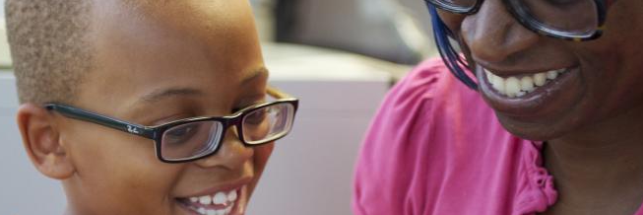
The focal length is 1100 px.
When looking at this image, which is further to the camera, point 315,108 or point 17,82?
point 315,108

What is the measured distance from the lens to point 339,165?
1239mm

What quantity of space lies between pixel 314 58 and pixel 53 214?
453 millimetres

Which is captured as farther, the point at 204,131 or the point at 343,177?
the point at 343,177

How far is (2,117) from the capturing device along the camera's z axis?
3.88 ft

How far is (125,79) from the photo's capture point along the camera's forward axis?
32.1 inches

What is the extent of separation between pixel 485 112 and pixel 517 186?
80 millimetres

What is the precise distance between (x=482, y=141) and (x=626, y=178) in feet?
0.47

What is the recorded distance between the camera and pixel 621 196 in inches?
34.1

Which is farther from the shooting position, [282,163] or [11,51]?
[282,163]

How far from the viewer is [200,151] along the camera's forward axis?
825 mm

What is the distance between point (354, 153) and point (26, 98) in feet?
1.49

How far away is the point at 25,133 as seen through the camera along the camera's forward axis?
0.86 m

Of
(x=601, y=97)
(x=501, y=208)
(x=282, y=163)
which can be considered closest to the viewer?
(x=601, y=97)

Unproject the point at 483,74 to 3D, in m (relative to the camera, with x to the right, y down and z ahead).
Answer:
(0.12, -0.02, 0.80)

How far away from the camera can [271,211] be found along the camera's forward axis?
1238 mm

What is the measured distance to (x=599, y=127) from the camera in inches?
33.3

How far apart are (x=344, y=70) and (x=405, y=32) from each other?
1.67 ft

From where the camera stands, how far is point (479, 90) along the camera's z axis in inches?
32.2

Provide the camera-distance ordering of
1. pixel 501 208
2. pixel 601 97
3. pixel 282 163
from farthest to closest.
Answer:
1. pixel 282 163
2. pixel 501 208
3. pixel 601 97

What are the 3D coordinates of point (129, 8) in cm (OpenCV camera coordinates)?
(-14, -7, 82)

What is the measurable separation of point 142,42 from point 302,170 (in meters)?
0.45

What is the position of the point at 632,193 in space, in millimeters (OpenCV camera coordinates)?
(235, 65, 860)
